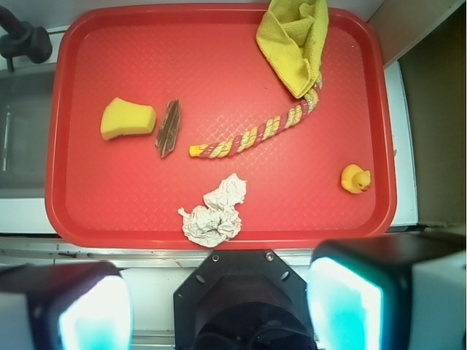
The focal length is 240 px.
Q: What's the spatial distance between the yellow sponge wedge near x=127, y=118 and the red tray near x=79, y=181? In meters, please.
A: Just about 0.099 meters.
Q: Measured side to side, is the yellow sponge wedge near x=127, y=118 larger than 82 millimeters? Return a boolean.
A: false
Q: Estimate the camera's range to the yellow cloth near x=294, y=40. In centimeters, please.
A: Estimated at 29.9 centimeters.
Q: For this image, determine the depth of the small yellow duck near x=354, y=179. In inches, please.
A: The camera is 10.9 inches from the small yellow duck near x=354, y=179.
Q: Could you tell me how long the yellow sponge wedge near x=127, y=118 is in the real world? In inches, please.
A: Estimated 2.4 inches.
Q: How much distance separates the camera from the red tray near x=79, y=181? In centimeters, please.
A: Maybe 28.8 centimeters.
